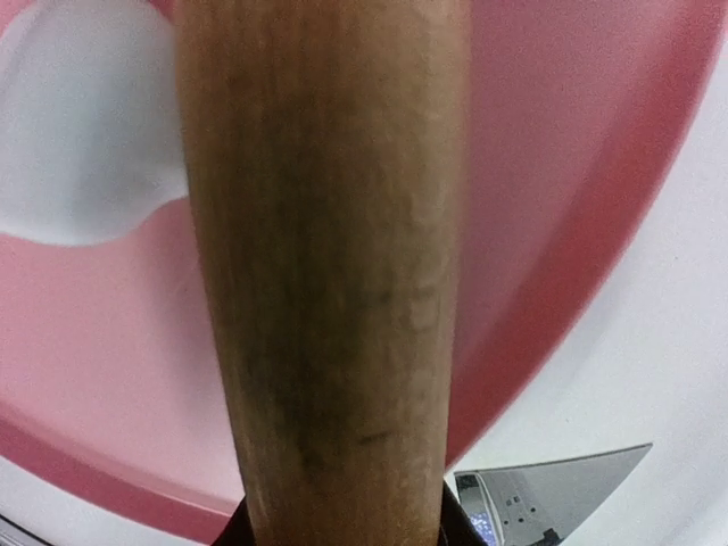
Q1. By how much does the camera's distance to the red-handled scraper near <557, 489> exceed its distance to the rolling pin near <330, 262>?
A1. About 7.7 centimeters

Q2. Range to pixel <571, 383>?
A2. About 10.0 centimeters

Q3. How far is the red-handled scraper near <557, 489> from pixel <192, 342>?
A3. About 14.2 centimeters

Q4. Camera distance of pixel <192, 342>?
A4. About 8.8 centimeters

Q5. how far away is pixel <482, 263> from the camera in this shot
A5. About 8.5 centimeters

